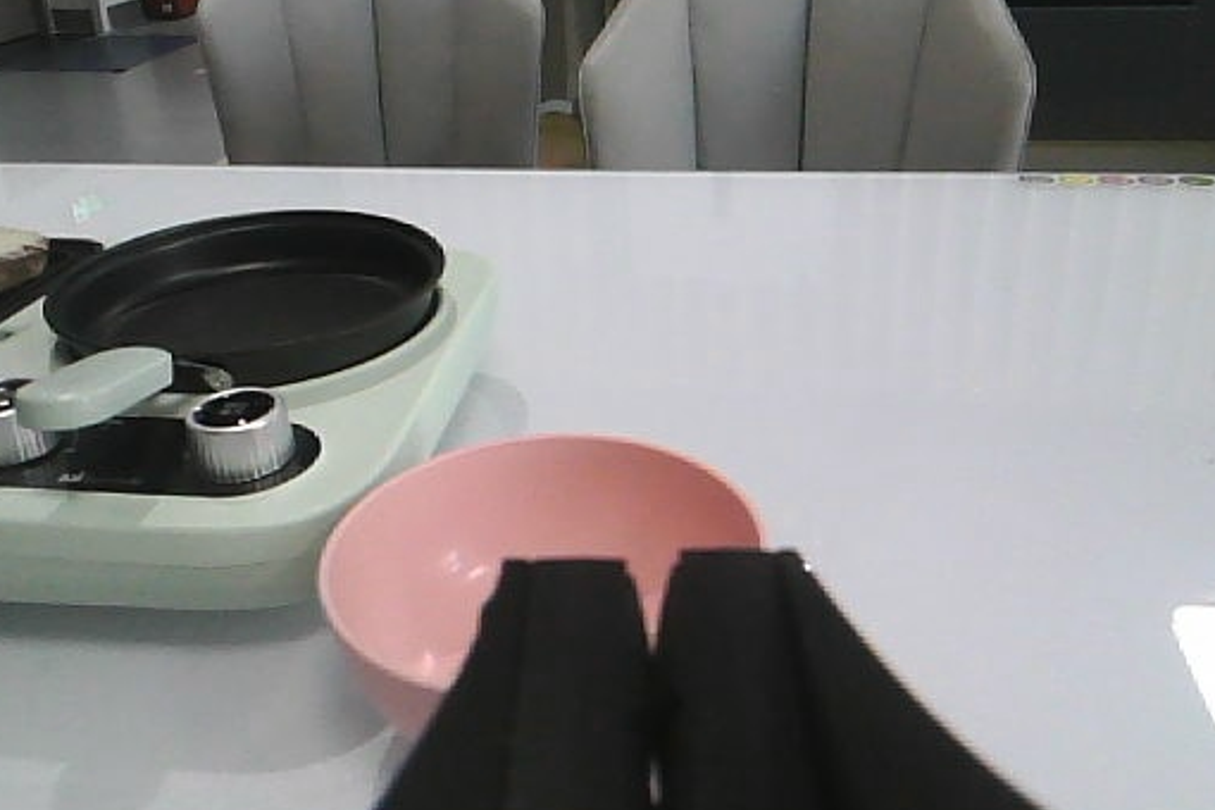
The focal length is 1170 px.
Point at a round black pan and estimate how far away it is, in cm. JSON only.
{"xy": [275, 296], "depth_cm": 54.7}
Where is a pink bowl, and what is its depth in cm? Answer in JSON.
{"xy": [410, 563], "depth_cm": 37.6}
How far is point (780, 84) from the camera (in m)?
1.331
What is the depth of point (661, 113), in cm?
130.3
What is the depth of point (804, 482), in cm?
49.0
